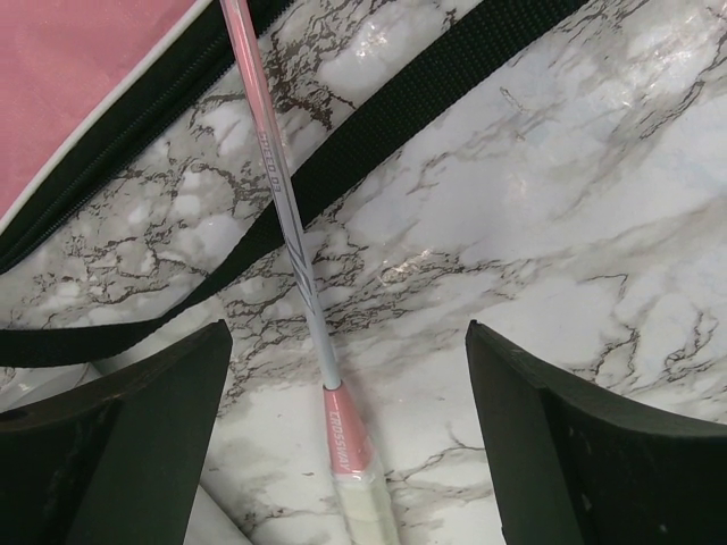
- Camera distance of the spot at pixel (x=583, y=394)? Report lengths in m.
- about 0.086 m
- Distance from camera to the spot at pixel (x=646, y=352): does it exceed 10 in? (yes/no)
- no
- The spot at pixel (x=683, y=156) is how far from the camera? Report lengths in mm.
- about 143 mm
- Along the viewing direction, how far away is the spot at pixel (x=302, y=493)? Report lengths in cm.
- about 25.0 cm
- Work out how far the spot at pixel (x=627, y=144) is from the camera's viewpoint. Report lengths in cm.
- about 14.3 cm
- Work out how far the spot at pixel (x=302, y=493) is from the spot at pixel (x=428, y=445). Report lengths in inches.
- about 3.2 in
